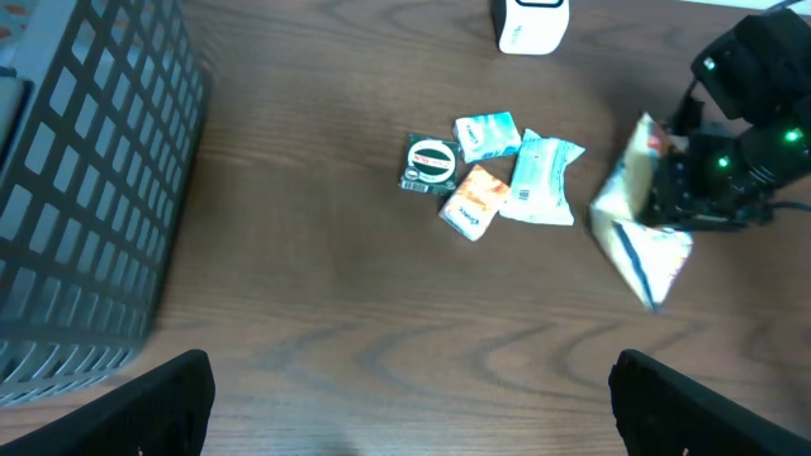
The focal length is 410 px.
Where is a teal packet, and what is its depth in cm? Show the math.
Location: (488, 137)
Edge pixels: (458, 141), (517, 130)
Span in the image = √((517 - 458)² + (141 - 130)²) = 60 px
True span ≈ 7.6 cm
Distance from the camera = focal length · true span / span in the image = 410 · 7.6 / 60 = 51.9 cm
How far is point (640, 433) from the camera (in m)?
0.084
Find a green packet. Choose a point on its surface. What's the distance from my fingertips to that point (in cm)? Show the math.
Where the fingertips would meet: at (404, 374), depth ≈ 9.5 cm
Green packet: at (432, 157), depth ≈ 48.2 cm
Forward = object depth - fingertip depth = 48.2 - 9.5 = 38.7 cm
Right of the fingertips ≈ 2.9 cm
Down from the fingertips ≈ -11.7 cm
Total distance = √(forward² + right² + down²) = √(38.7² + 2.9² + (-11.7)²) = 40.5 cm
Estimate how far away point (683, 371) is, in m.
0.459
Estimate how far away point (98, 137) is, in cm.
25.6
